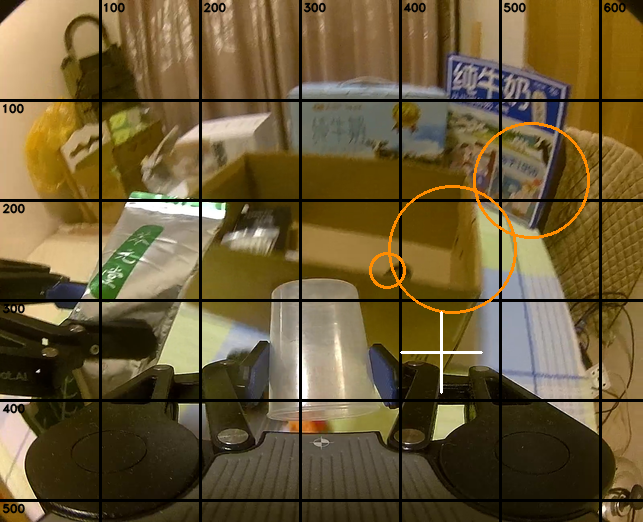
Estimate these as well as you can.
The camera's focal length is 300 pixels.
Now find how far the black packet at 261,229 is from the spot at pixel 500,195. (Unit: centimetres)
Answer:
42.5cm.
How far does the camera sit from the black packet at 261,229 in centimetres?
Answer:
41.0cm.
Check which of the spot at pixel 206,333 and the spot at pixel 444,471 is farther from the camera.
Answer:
The spot at pixel 206,333.
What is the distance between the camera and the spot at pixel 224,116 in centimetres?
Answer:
143.1cm.
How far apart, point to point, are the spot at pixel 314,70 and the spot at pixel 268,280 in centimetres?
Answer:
134.1cm.
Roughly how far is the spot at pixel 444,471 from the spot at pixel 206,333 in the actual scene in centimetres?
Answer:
34.8cm.
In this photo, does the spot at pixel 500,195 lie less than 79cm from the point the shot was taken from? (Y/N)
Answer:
Y.
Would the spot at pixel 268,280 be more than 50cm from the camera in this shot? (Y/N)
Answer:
N.
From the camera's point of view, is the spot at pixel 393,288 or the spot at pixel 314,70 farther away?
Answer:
The spot at pixel 314,70.
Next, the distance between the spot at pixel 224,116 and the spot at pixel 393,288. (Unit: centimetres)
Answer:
161.6cm.
